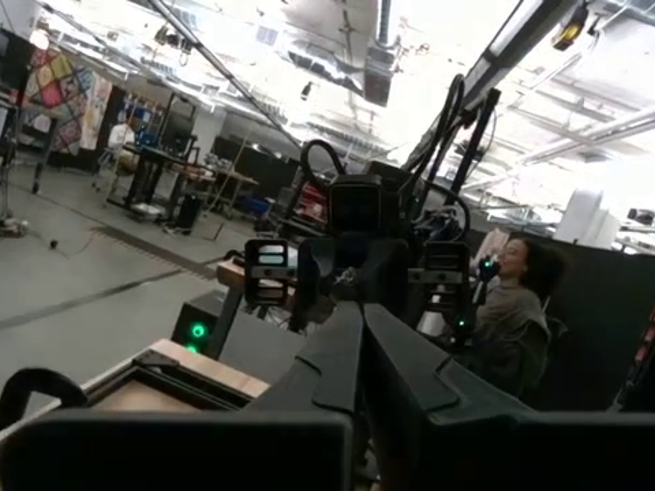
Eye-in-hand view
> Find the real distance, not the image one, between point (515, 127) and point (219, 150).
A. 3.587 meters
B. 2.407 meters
A
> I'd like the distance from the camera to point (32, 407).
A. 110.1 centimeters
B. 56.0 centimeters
B
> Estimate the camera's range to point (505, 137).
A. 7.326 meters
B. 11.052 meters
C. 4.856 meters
C
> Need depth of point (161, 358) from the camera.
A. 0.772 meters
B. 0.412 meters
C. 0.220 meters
A
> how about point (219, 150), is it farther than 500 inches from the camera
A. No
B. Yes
A
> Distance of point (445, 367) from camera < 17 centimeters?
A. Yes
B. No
A
